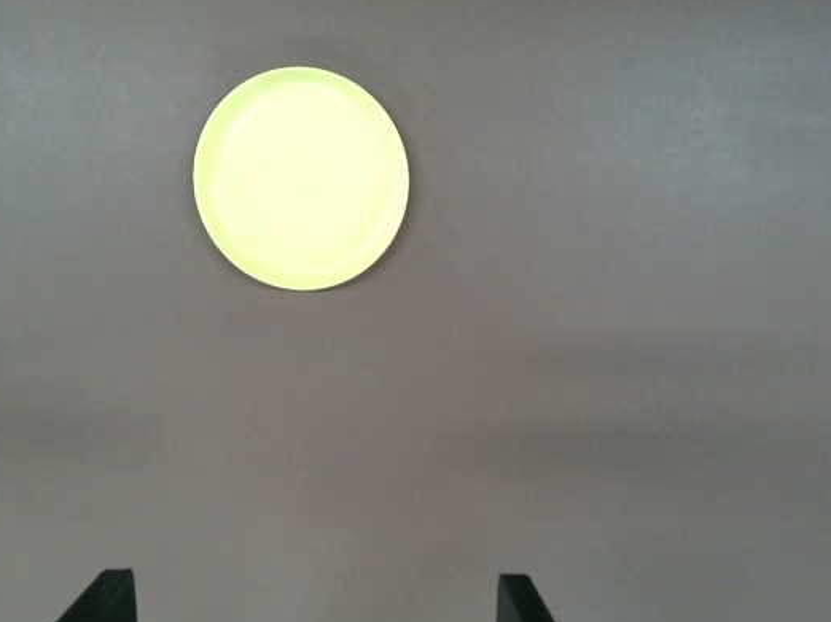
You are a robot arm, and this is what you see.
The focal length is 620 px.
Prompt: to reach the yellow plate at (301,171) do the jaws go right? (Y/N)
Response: N

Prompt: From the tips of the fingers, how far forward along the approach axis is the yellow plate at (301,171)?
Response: That'd be 0.403m.

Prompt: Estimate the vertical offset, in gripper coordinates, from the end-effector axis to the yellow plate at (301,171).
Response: Move the gripper 0.186m up.

